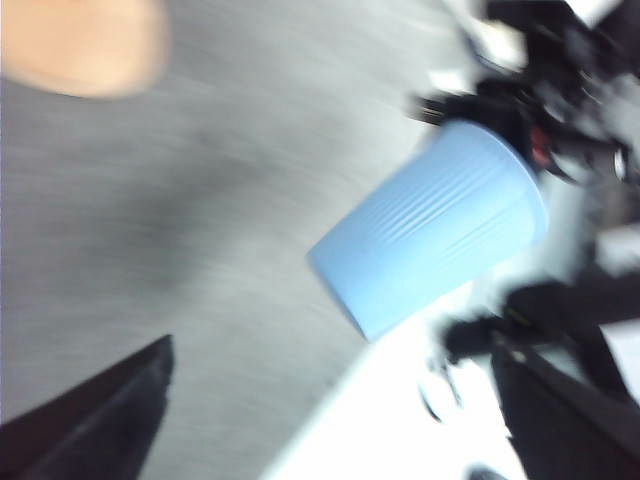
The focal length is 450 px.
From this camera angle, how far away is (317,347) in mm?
398

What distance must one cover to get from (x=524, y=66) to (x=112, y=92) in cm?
28.1

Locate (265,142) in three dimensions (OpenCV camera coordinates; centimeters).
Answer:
(-6.6, -9.4, 44.2)

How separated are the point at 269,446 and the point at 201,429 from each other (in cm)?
5.8

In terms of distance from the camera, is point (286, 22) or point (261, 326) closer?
point (261, 326)

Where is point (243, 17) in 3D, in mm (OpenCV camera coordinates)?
(-94, -234, 481)

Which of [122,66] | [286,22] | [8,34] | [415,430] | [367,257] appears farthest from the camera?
[286,22]

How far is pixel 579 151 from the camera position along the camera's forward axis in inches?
11.07

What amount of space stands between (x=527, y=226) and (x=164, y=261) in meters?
0.233

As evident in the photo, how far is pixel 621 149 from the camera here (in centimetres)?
28.0

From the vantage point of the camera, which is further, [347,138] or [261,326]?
[347,138]

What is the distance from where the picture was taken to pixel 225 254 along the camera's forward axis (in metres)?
0.357

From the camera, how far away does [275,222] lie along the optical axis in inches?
16.27

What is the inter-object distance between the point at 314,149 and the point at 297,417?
0.917ft

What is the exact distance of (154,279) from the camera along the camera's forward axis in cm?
30.4

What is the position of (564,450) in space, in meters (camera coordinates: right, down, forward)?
(0.045, 0.041, 0.089)

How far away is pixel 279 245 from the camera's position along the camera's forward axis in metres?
0.406

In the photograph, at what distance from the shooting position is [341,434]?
15.20 inches

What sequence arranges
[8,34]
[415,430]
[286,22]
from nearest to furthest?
[8,34]
[415,430]
[286,22]

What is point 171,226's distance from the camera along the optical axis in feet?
1.075

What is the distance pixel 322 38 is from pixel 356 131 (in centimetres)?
13.3

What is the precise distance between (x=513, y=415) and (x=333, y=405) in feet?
0.990

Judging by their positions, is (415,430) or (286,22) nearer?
(415,430)
